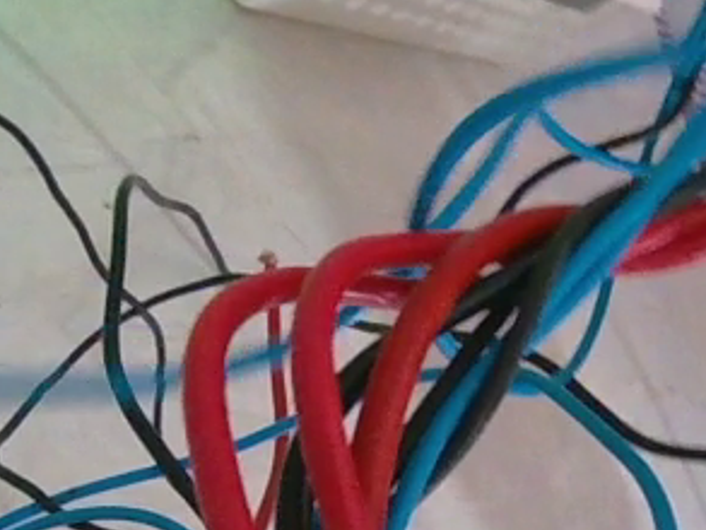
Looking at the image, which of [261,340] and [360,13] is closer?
[261,340]

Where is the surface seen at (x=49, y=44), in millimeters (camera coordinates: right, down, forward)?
(-86, -62, 282)

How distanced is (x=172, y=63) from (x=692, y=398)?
372 millimetres

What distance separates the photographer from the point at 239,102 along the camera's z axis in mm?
335

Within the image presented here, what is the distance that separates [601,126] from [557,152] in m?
0.071

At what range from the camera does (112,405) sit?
25.3cm

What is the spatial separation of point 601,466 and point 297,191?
20.5cm

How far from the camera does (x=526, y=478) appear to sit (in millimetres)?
386

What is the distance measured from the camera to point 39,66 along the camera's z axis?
0.276m

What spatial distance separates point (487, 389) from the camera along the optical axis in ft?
0.254

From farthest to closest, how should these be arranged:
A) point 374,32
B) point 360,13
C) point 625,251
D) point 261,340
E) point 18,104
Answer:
point 374,32
point 360,13
point 261,340
point 18,104
point 625,251

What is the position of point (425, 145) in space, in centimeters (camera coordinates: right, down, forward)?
(3.1, -5.0, 41.4)

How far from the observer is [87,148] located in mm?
279

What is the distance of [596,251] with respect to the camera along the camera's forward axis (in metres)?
0.084

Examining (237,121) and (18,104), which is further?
(237,121)

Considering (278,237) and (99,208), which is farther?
(278,237)

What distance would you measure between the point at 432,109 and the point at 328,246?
0.377ft

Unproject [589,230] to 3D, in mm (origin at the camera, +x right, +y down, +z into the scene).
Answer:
(21, -3, 85)

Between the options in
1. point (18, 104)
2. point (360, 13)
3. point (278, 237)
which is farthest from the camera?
point (360, 13)

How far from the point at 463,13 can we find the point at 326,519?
0.361 m

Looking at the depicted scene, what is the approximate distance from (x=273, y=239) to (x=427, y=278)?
0.250m

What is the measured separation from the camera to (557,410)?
42.5 centimetres

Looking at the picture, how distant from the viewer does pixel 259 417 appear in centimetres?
28.9
